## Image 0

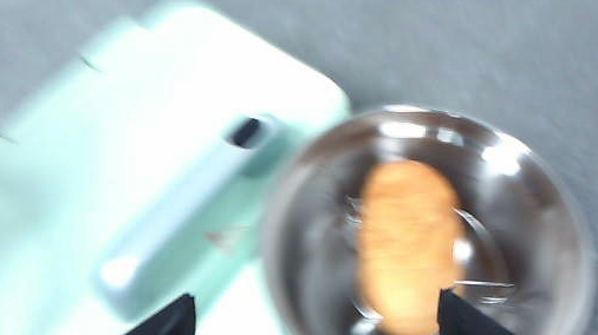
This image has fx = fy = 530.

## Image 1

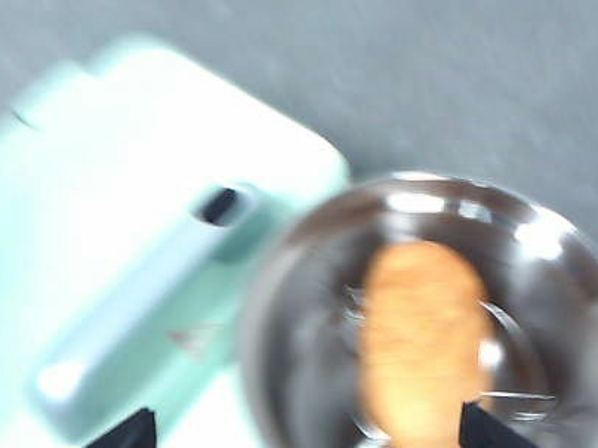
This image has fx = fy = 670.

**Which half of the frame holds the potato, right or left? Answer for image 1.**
Right.

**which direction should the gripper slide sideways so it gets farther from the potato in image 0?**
Left.

